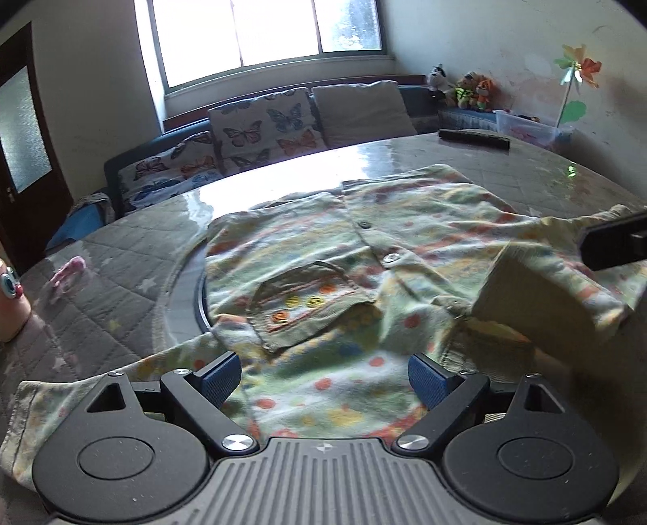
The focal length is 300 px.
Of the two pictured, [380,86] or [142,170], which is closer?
[142,170]

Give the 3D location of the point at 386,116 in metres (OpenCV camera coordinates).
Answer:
(0.383, -1.065, 1.667)

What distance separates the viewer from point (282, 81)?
2083 millimetres

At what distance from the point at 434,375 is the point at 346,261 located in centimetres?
15.1

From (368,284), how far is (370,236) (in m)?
0.065

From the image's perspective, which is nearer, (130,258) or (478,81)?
(130,258)

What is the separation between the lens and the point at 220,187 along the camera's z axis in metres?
0.473

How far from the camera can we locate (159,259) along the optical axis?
0.311 metres

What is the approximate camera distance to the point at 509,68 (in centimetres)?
125.5

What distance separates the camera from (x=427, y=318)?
6.81 inches

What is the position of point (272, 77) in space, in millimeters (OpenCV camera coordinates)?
(-444, -1716, 2037)

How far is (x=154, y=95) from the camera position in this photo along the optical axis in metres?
1.408

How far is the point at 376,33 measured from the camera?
2149 millimetres

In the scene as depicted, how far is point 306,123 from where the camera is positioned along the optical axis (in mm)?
1579

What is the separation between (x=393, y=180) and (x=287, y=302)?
24.1 centimetres

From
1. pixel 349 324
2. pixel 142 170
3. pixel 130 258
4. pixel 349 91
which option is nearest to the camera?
pixel 349 324

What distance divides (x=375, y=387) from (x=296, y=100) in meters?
1.778

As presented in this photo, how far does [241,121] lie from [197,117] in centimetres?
47.3

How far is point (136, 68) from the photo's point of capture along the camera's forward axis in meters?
1.198

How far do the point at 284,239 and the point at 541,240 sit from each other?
0.837ft

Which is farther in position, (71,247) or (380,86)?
(380,86)

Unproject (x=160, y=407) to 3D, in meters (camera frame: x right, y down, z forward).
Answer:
(-0.055, 0.041, 0.083)

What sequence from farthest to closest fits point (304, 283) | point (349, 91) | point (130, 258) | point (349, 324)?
point (349, 91)
point (130, 258)
point (304, 283)
point (349, 324)
